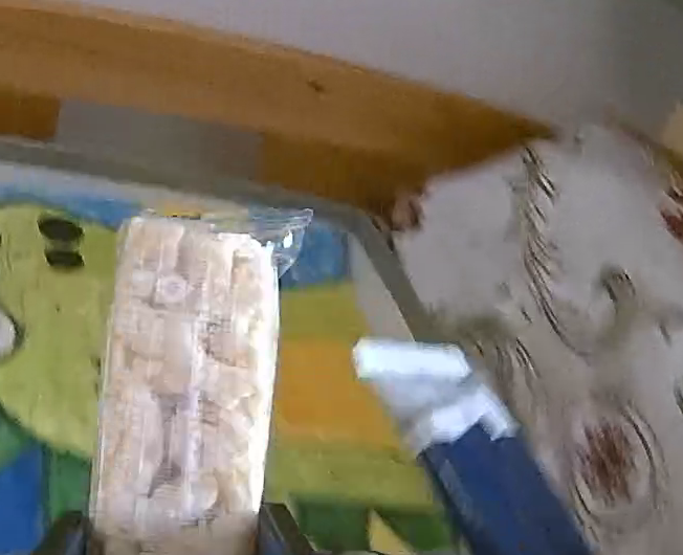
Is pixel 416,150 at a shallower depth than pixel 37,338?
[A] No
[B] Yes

A

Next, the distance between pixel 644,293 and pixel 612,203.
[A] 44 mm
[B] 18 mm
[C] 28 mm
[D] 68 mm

D

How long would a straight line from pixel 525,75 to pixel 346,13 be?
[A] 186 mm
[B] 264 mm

A

